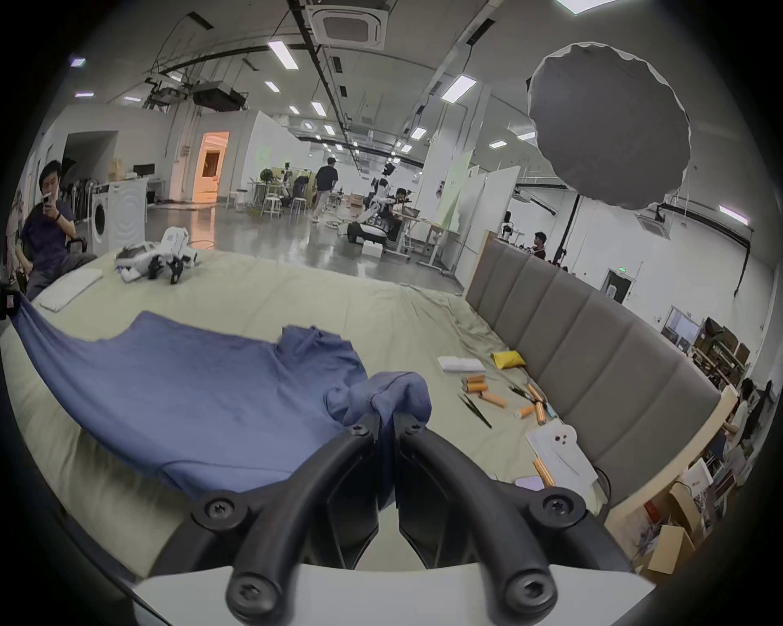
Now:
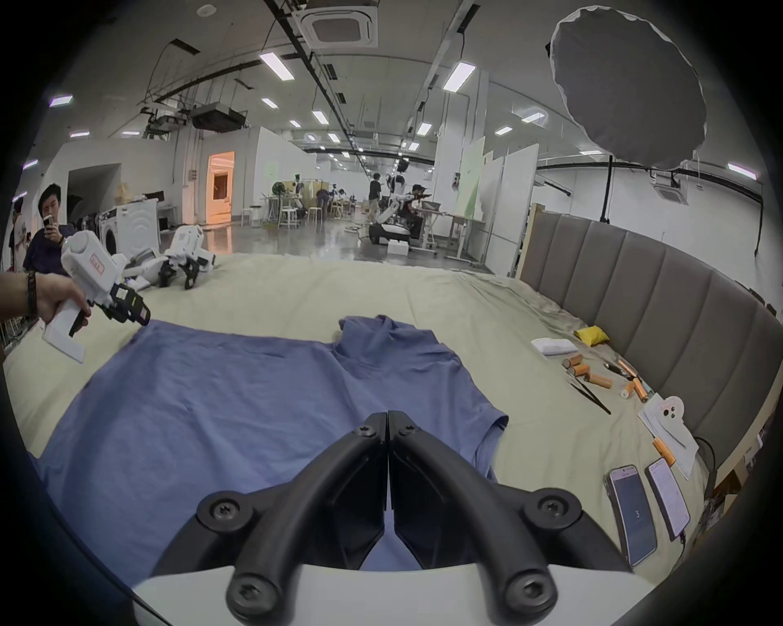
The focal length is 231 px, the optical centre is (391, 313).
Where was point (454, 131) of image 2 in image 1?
[447, 140]
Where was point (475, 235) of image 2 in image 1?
[450, 244]
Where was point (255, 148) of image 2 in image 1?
[249, 132]
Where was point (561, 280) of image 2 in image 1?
[496, 305]
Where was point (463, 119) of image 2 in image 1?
[458, 129]
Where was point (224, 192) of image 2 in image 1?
[214, 171]
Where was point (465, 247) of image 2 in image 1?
[439, 255]
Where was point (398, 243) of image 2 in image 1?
[373, 245]
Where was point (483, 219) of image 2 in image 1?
[458, 230]
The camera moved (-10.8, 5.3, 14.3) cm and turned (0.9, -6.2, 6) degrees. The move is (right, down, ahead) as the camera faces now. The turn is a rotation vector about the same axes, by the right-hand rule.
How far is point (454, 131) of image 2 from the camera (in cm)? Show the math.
In image 1: (447, 140)
Lens distortion: too large to triangulate
Estimated depth ≈ 439.9 cm
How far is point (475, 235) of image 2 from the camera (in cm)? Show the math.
In image 1: (450, 244)
Lens distortion: small
Corrected for the turn = (450, 244) rotated by (-0.9, 6.2, -6) degrees = (469, 238)
Shift in x = 469 − 475 = -6 px, too small to triangulate
Estimated depth ≈ 362.2 cm
